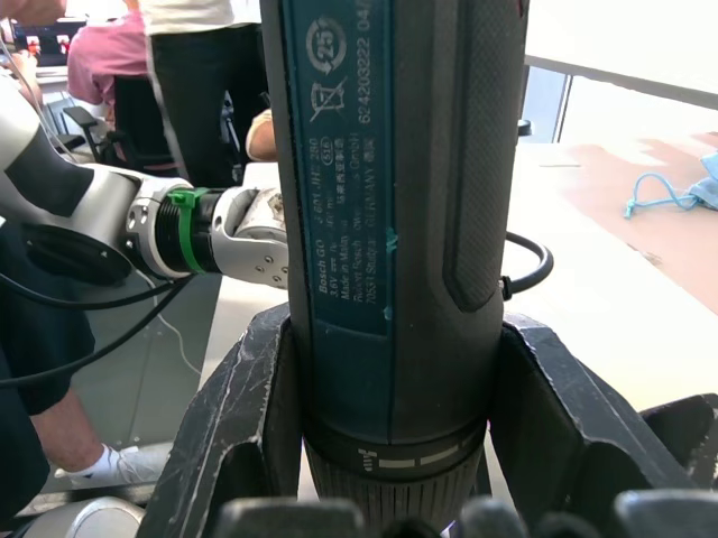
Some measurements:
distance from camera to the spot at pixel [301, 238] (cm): 6.5
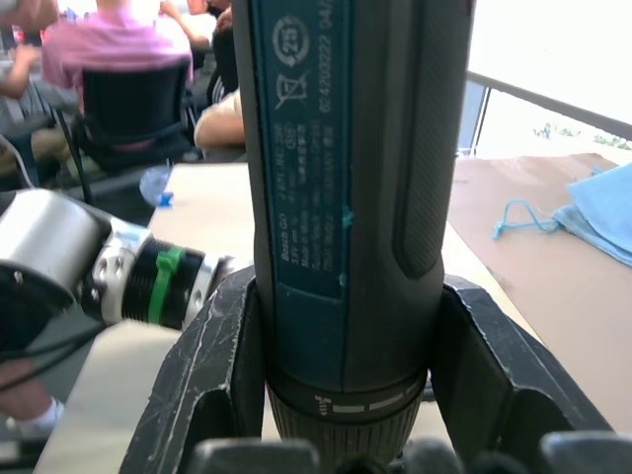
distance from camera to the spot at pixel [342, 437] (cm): 7.9
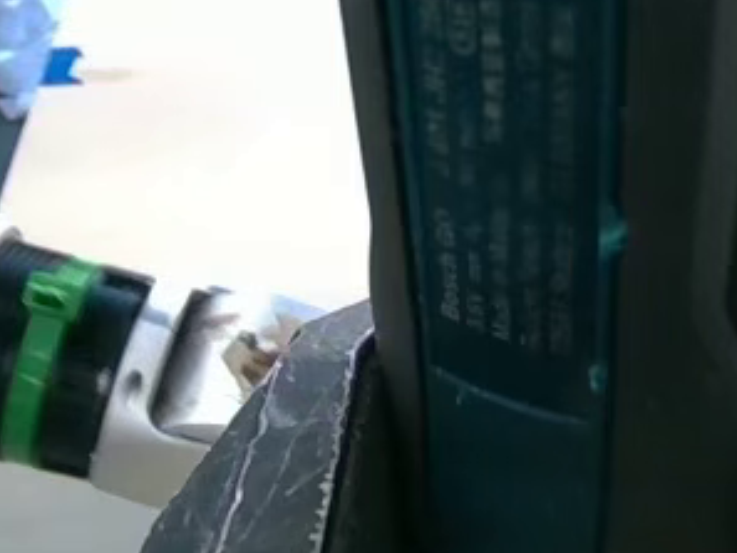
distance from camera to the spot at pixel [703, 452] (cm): 6.4
